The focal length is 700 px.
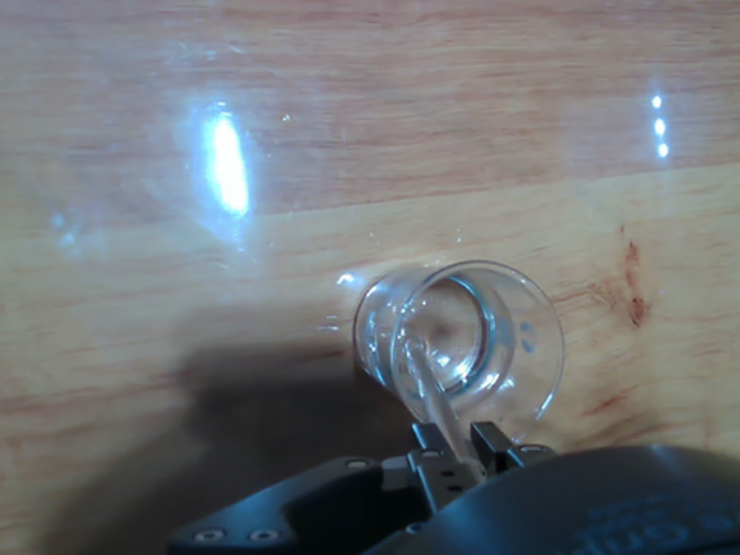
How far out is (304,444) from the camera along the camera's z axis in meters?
0.40

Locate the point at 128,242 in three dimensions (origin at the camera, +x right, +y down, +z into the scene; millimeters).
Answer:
(-130, -19, 371)

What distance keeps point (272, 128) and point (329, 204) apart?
2.06 inches

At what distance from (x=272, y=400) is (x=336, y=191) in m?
0.12

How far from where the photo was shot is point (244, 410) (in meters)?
0.39

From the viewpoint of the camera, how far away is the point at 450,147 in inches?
16.05

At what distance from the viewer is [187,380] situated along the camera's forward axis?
38.0 cm

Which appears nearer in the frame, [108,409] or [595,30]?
[108,409]

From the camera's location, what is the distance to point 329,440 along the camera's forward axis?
0.40 m

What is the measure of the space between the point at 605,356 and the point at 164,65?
308mm

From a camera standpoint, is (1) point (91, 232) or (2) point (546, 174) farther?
(2) point (546, 174)

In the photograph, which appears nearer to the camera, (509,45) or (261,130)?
(261,130)

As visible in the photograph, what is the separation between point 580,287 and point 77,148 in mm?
298

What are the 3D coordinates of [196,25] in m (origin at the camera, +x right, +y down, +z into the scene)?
(-0.094, -0.136, 0.375)

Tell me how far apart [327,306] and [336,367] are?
0.04 m

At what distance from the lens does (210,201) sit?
1.245 ft

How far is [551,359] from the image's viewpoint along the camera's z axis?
0.41m

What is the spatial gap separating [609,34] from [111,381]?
13.81 inches

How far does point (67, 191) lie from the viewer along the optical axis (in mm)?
364

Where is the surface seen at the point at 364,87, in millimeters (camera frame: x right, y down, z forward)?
(-3, -108, 396)

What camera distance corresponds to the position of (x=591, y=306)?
0.43 m
